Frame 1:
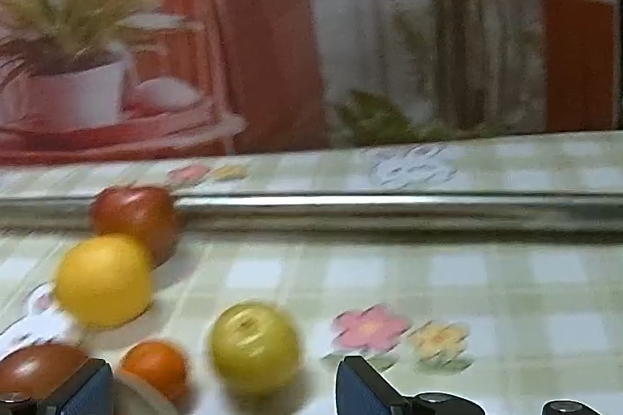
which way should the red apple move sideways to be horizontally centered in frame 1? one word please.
right
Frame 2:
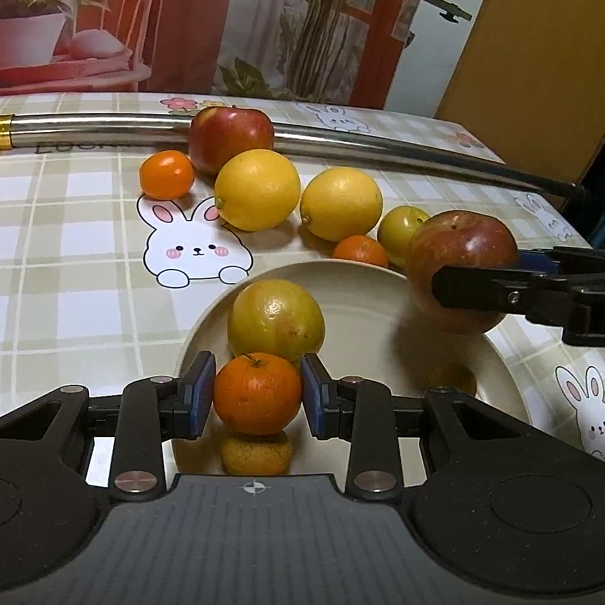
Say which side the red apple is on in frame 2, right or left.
right
